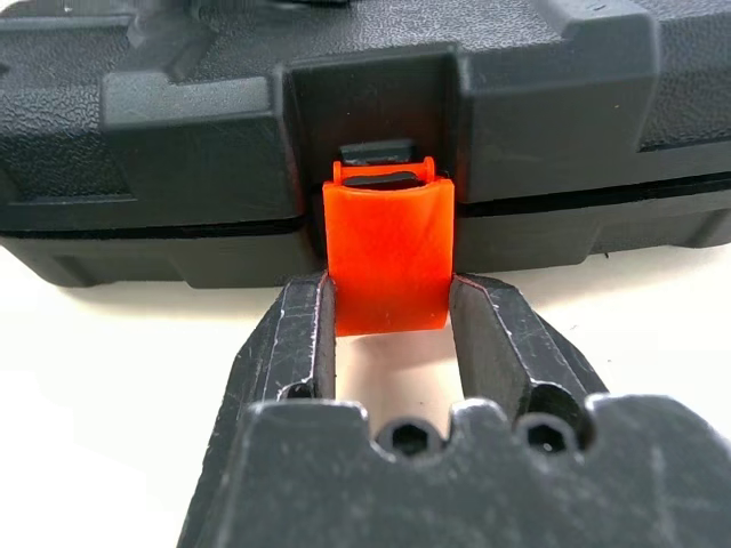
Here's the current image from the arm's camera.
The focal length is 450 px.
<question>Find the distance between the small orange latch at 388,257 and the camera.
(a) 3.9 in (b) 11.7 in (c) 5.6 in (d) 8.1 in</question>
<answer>(a)</answer>
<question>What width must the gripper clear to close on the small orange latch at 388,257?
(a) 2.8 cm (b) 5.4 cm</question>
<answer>(a)</answer>
